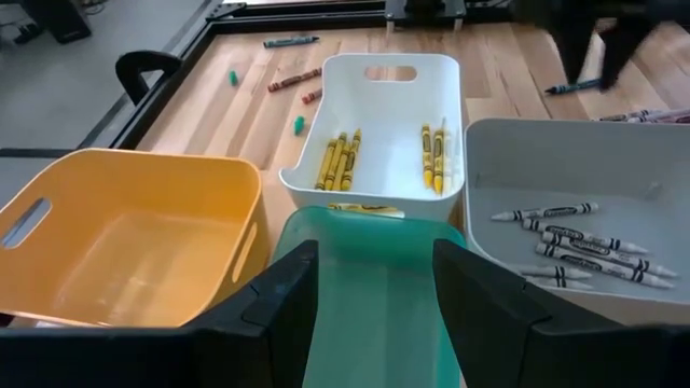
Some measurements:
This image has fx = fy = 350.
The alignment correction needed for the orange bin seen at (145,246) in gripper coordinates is 0.204 m to the left and 0.102 m down.
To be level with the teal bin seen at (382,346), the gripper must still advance 0.108 m.
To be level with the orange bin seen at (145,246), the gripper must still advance 0.198 m.
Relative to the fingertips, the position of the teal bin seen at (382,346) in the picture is lower.
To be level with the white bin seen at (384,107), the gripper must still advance 0.317 m.
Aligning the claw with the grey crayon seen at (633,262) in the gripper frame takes 0.217 m to the right and 0.087 m down.
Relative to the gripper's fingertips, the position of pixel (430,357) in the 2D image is lower.
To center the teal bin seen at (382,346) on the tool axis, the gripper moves 0.015 m to the right and 0.137 m down.
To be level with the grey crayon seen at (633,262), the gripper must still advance 0.144 m.
